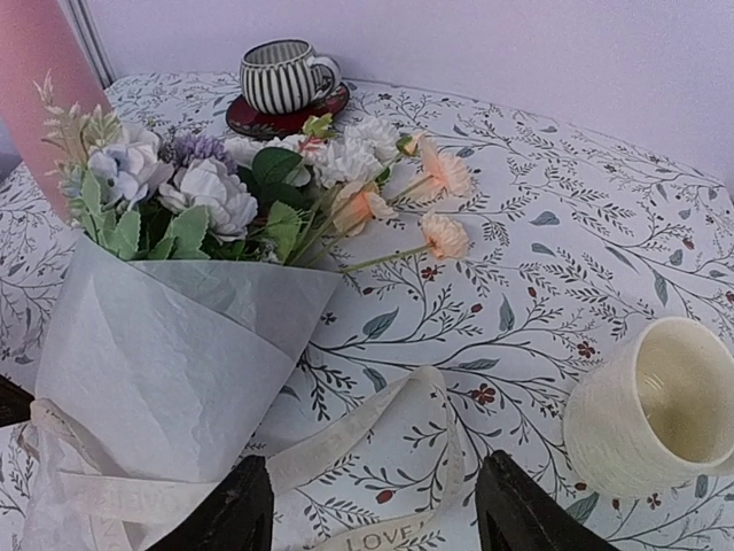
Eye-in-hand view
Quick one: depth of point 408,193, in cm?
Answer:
About 36.1 centimeters.
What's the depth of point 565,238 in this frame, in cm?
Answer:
About 32.5 centimeters.
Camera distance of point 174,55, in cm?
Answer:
About 57.8 centimeters.
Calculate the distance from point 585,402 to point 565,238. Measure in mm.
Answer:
About 169 millimeters.
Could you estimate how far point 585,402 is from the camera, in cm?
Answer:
About 20.7 centimeters.
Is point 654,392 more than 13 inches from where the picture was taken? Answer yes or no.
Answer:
No.
